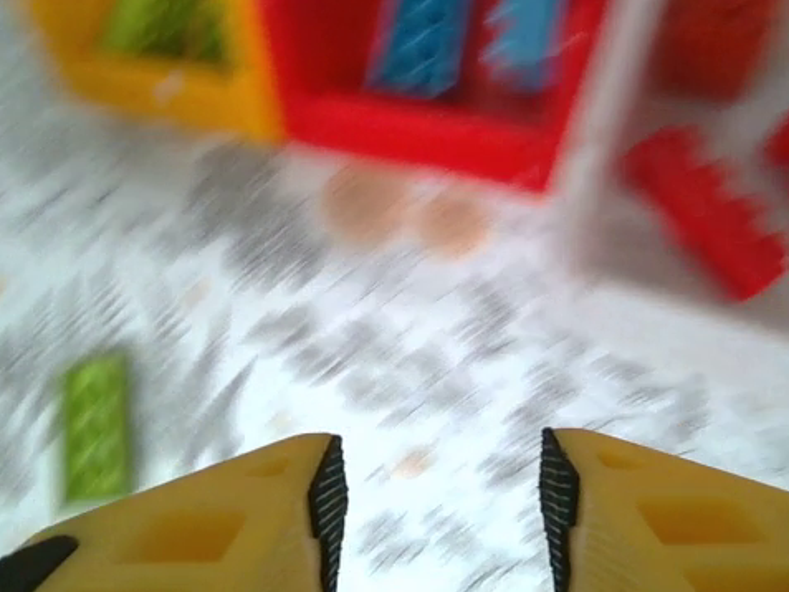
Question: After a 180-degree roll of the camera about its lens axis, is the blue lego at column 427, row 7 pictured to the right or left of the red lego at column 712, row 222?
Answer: Right.

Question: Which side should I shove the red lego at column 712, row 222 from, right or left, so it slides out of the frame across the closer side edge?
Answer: Left.

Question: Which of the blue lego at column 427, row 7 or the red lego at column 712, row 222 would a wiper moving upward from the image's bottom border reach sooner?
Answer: The red lego.

